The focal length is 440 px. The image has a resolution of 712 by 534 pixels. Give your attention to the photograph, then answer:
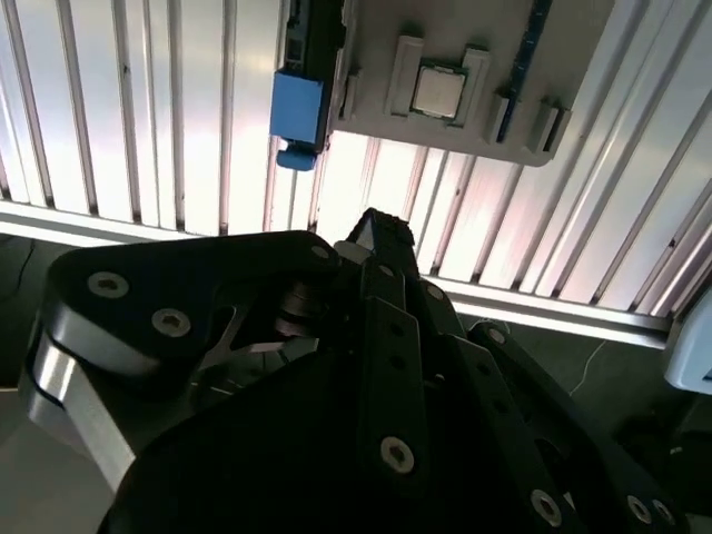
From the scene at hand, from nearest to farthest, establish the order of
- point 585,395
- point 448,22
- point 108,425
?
point 108,425 → point 448,22 → point 585,395

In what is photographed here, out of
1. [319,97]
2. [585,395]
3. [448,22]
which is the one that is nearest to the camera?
[319,97]

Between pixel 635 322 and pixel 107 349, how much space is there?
1.609 ft

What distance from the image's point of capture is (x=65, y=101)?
1.157 ft

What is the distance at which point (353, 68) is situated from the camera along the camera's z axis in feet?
1.044

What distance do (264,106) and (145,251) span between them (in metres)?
0.291

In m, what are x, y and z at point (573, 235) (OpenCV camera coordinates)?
(0.196, -0.026, 0.391)

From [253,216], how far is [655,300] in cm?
39.4

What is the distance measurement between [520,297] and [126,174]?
37.9cm

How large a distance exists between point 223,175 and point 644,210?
36.4cm

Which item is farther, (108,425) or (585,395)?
(585,395)

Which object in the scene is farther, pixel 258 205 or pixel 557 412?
pixel 258 205

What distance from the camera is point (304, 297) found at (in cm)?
10.8

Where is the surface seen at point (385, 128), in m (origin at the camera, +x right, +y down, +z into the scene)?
(0.024, -0.106, 0.342)

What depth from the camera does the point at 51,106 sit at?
35.5 centimetres

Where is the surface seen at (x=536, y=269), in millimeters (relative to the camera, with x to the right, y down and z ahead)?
(171, 4, 411)

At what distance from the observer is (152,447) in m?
0.058

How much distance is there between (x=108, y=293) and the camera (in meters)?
0.072

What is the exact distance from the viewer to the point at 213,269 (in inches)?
3.51

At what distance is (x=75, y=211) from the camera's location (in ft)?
1.326

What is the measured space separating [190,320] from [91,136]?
369mm

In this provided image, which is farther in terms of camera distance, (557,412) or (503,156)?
(503,156)

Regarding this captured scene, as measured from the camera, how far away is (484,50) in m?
0.309
